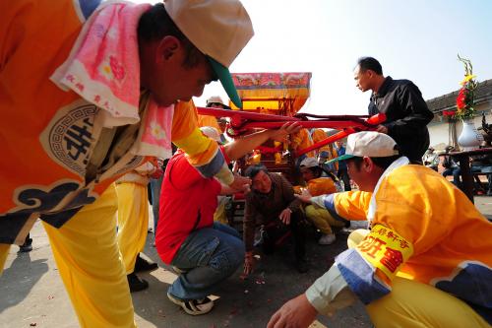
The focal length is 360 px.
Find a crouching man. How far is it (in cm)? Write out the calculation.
Location: (199, 228)
Edges: (181, 306), (218, 133)
Apparent size = √((218 − 181)² + (306 − 133)²) = 177 px
Real size ≈ 108.2 cm
Depth = focal length × real size / apparent size = 360 × 108.2 / 177 = 220.1 cm
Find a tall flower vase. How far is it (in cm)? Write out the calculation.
Location: (469, 136)
Edges: (469, 118), (470, 150)
Apparent size = √((470 − 469)² + (150 − 118)²) = 32 px
Real size ≈ 28.1 cm
Depth = focal length × real size / apparent size = 360 × 28.1 / 32 = 316.1 cm
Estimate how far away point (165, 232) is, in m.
2.24
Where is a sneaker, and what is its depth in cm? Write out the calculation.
Location: (193, 304)
Edges: (167, 297), (213, 307)
Apparent size = √((213 − 167)² + (307 − 297)²) = 47 px
Real size ≈ 27.2 cm
Depth = focal length × real size / apparent size = 360 × 27.2 / 47 = 208.3 cm
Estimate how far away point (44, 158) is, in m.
1.12
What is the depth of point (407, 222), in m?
1.30
